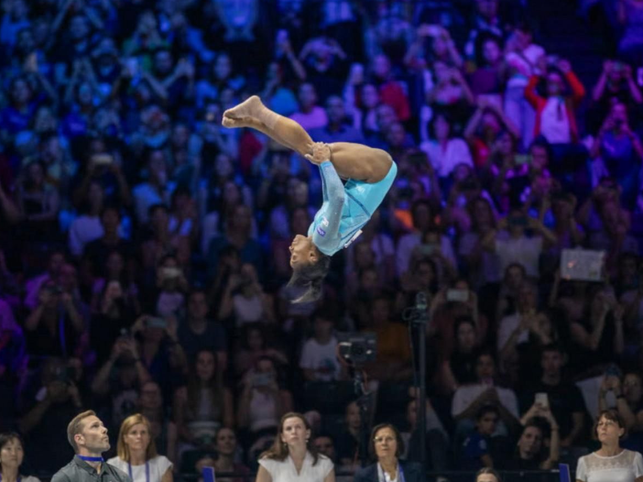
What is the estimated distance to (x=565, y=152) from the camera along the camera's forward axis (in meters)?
25.5

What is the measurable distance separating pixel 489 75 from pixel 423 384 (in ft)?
32.9

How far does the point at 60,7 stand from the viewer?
1083 inches

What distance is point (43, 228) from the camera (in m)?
23.3

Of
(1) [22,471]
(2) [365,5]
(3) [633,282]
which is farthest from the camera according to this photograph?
(2) [365,5]

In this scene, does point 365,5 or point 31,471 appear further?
point 365,5

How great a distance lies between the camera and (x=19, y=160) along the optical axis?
24550 mm

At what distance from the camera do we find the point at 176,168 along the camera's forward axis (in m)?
24.5

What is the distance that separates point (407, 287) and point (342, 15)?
270 inches

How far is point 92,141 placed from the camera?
24620 mm

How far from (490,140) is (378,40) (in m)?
2.79

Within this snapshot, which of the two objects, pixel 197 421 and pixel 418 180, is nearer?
pixel 197 421

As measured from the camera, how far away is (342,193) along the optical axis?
13416 mm

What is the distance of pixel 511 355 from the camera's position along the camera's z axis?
20954mm

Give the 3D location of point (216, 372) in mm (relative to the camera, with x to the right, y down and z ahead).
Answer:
(-823, 1025, 20539)

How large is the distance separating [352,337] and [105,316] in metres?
3.65

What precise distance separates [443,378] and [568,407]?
3.31 feet

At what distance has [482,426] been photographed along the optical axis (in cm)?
1942

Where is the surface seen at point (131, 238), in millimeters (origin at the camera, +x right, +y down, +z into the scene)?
(-1699, -22, 23484)

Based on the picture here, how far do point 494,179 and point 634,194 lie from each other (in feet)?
4.88

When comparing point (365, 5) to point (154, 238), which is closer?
point (154, 238)

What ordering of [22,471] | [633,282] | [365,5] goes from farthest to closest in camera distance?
1. [365,5]
2. [633,282]
3. [22,471]

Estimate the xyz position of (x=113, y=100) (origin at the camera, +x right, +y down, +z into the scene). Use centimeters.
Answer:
(-205, -138, 2592)
